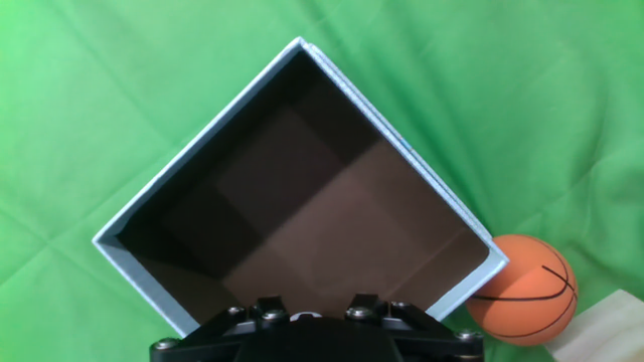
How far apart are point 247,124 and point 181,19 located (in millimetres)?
85

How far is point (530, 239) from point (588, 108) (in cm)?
9.6

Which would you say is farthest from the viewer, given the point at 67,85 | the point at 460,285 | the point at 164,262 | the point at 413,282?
the point at 67,85

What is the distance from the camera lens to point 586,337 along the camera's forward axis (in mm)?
254

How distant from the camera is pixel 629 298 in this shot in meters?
0.26

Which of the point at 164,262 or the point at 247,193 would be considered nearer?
the point at 164,262

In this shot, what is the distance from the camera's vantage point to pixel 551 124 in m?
0.28

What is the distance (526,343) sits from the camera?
236mm

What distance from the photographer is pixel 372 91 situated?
0.943ft

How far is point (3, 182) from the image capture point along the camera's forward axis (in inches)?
12.45

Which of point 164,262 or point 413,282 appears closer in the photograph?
point 164,262

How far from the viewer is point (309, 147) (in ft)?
0.95

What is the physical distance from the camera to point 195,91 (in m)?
0.30

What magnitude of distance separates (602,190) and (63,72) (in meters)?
0.35

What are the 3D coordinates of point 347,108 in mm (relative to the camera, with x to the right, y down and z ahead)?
(14, -43, 286)

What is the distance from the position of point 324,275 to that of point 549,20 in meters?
0.21

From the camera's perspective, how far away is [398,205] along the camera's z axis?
0.29 metres

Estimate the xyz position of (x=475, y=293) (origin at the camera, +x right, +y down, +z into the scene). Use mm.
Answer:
(78, 61, 238)

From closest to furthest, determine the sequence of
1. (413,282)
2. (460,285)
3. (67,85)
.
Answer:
(460,285), (413,282), (67,85)

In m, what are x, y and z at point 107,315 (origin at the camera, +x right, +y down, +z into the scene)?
(-0.150, 0.095, 0.314)

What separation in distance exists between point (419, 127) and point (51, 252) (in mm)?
263

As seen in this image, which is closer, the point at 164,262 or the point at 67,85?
the point at 164,262

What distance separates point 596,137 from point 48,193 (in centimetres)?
35.7
